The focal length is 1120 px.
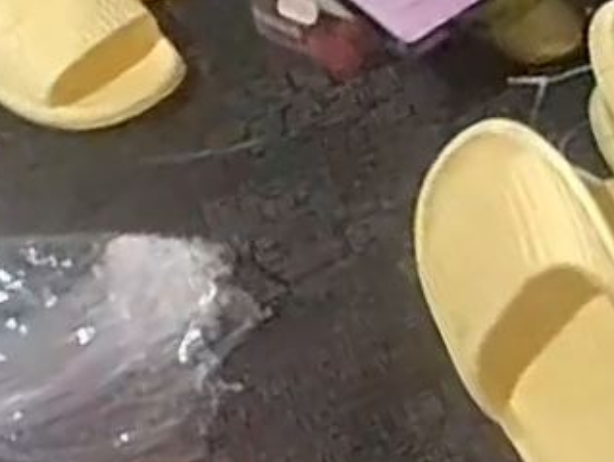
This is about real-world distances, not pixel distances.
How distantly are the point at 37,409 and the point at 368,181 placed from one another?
0.748 feet

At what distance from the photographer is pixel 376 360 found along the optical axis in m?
0.590

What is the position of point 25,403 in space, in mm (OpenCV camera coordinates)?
(-140, 85, 564)

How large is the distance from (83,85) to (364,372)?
252 mm

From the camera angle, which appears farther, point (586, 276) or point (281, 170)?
point (281, 170)

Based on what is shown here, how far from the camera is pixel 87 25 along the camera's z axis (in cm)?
68.4

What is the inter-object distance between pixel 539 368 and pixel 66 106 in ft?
1.069

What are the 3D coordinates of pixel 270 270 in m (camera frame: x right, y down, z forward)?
(-0.021, 0.022, 0.633)

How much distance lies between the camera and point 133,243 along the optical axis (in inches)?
24.23

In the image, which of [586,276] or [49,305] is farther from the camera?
[49,305]

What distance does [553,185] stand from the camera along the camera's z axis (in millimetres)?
552

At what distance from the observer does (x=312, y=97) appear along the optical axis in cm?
70.5

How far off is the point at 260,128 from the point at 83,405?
21.4 cm

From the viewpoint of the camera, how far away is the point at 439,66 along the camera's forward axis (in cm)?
69.9

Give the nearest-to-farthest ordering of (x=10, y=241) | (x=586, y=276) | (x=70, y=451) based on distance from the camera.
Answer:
(x=586, y=276) < (x=70, y=451) < (x=10, y=241)

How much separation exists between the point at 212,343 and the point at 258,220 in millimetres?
94

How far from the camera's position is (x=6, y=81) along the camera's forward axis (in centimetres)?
68.4

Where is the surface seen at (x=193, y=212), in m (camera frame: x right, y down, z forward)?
(-0.067, -0.011, 0.663)

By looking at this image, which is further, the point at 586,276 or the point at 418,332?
the point at 418,332

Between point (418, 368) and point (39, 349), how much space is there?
194 mm

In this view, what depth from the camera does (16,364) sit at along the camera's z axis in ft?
1.857

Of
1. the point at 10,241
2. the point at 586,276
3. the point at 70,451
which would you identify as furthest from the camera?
the point at 10,241

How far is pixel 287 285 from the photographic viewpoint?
627 mm
